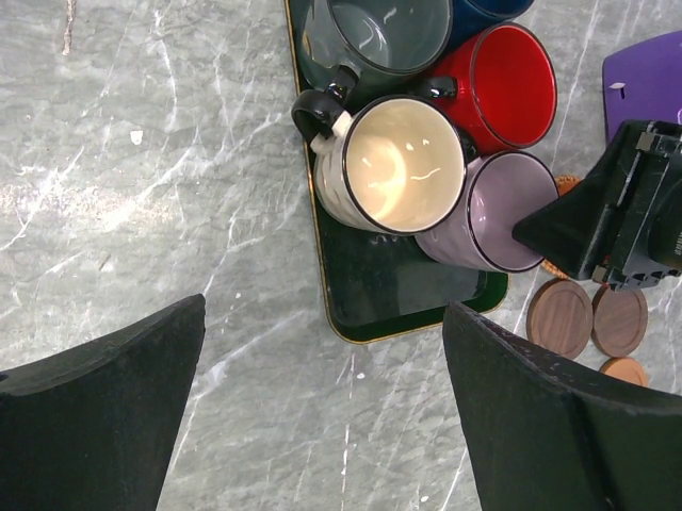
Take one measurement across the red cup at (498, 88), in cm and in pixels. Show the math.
Physical size: about 8.9 cm
Opposite edges: (466, 43), (537, 141)
Size in pixels = sqrt((537 - 466)^2 + (141 - 43)^2) = 121 px
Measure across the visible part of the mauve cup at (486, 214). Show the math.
Physical size: about 8.5 cm
Opposite edges: (474, 267), (502, 154)
Size in pixels = sqrt((502 - 474)^2 + (267 - 154)^2) = 116 px
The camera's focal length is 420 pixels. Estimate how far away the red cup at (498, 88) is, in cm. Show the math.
Distance = focal length * physical size / size in pixels = 420 * 8.9 / 121 = 30.9 cm
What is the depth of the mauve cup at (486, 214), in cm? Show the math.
Distance = focal length * physical size / size in pixels = 420 * 8.5 / 116 = 30.8 cm
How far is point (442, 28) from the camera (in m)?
0.28
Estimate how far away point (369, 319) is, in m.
0.36
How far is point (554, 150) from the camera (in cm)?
43.3
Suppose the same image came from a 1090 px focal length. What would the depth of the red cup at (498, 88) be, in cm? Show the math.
Distance = focal length * physical size / size in pixels = 1090 * 8.9 / 121 = 80.2 cm
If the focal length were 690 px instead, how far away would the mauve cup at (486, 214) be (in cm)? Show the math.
Distance = focal length * physical size / size in pixels = 690 * 8.5 / 116 = 50.6 cm
